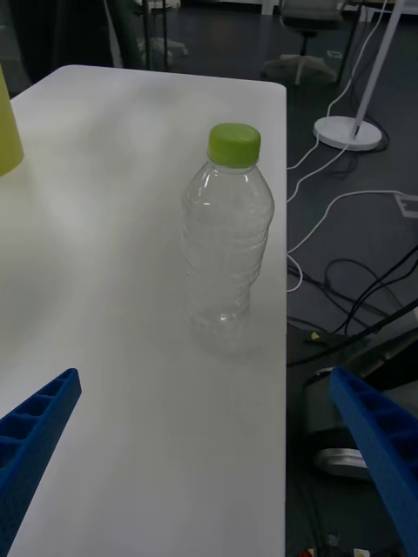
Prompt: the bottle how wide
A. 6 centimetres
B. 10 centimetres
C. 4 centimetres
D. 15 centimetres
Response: A

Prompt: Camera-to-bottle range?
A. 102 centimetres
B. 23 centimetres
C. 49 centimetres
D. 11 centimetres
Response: B

